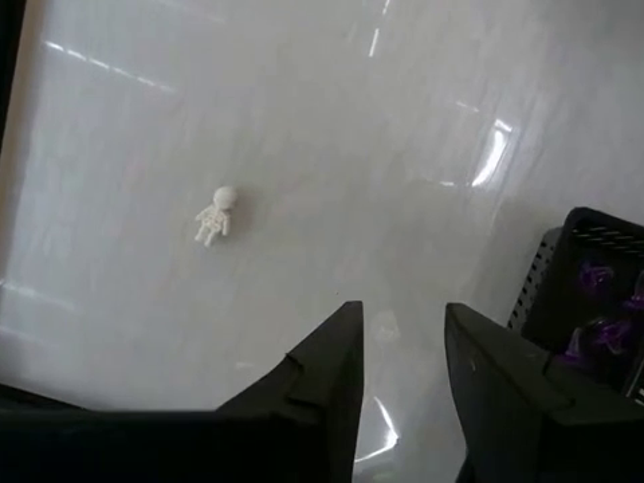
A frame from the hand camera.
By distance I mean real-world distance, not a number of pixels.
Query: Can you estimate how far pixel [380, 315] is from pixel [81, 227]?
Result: 18.6 cm
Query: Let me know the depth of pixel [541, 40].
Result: 22.4 cm
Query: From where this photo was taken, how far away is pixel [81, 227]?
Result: 27.4 cm
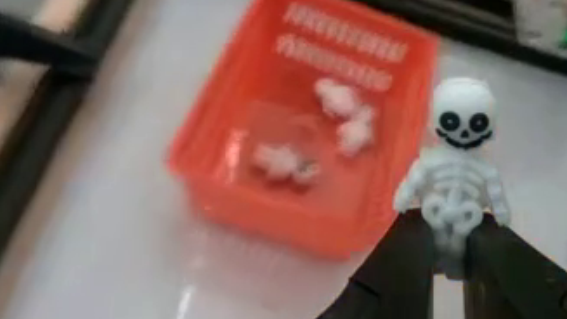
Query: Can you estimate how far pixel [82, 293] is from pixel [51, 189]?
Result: 5.6 cm
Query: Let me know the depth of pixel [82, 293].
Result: 27.5 cm
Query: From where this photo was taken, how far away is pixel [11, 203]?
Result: 28.2 cm
